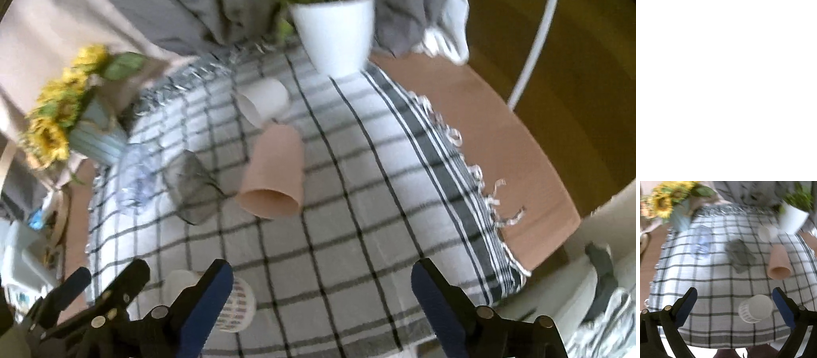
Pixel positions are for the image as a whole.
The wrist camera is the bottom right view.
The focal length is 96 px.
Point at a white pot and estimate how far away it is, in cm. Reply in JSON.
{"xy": [792, 218], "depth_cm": 34.2}
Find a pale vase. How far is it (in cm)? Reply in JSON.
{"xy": [681, 217], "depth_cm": 34.4}
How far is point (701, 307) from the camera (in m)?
0.240
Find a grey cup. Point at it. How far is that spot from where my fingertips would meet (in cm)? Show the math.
Where the fingertips would meet: at (734, 286), depth ≈ 13.1 cm
Grey cup: at (739, 255), depth ≈ 30.6 cm
Ahead = object depth - fingertip depth = 30.6 - 13.1 = 17.5 cm
Right of the fingertips ≈ 1.7 cm
Down from the fingertips ≈ -5.3 cm
Total distance = sqrt(ahead^2 + right^2 + down^2) = sqrt(17.5^2 + 1.7^2 + (-5.3)^2) = 18.4 cm
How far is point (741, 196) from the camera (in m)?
0.432
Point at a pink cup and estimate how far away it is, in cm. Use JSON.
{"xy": [779, 263], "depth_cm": 24.7}
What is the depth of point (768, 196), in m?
0.396
